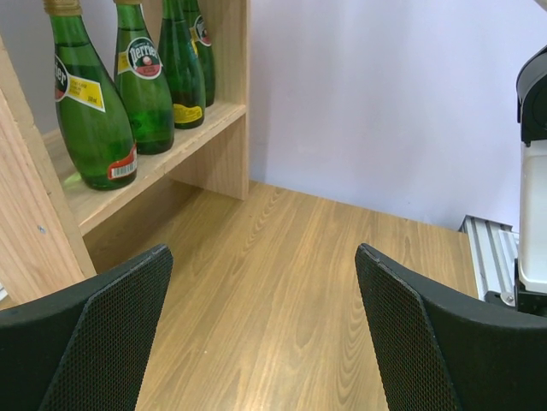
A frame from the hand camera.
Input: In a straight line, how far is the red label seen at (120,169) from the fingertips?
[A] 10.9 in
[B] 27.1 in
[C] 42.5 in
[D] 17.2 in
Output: A
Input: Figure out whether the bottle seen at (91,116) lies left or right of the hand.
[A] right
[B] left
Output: B
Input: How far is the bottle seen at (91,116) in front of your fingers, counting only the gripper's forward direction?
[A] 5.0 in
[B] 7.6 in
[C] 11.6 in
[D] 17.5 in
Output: B
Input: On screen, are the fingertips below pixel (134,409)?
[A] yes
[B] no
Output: B
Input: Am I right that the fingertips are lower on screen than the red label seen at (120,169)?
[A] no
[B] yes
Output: B
